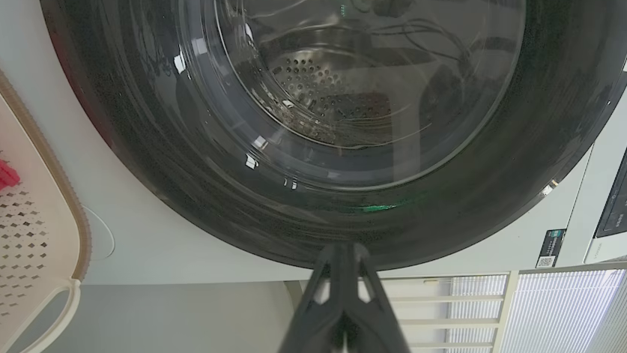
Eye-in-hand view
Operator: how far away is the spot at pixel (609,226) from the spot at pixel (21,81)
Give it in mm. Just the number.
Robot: 676
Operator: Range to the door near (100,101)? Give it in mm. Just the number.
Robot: 347
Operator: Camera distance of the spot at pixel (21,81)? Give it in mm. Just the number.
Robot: 388
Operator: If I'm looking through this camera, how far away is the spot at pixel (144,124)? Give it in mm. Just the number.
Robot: 359
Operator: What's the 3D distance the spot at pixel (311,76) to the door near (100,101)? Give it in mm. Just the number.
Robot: 196
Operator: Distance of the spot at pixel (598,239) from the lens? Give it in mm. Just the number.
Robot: 424
